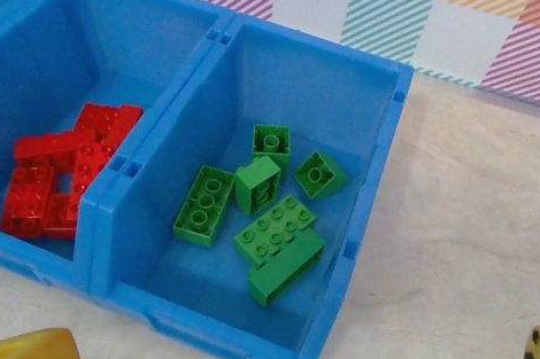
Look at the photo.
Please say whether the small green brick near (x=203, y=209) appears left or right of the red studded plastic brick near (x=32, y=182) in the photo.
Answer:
right
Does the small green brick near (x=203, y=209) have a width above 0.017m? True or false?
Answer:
true
